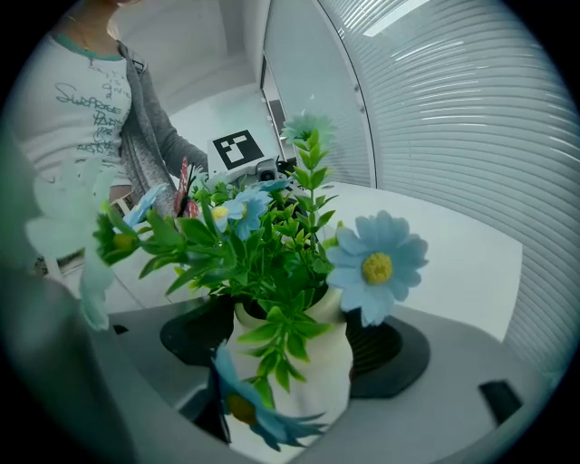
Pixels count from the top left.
the spot at pixel 399,212 observed depth = 0.3 metres
the spot at pixel 275,123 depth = 2.0 metres
distance camera to the spot at pixel 227,108 = 1.7 metres
the spot at pixel 227,118 or the spot at pixel 354,167 in front = The spot at pixel 354,167
the spot at pixel 353,142 z-depth = 0.6 metres
Euclidean the spot at pixel 227,118–the spot at pixel 275,123 = 0.8 metres
the spot at pixel 198,127 z distance from camera = 1.7 metres
measured distance the spot at pixel 353,142 to the spot at pixel 227,108 = 2.4 metres
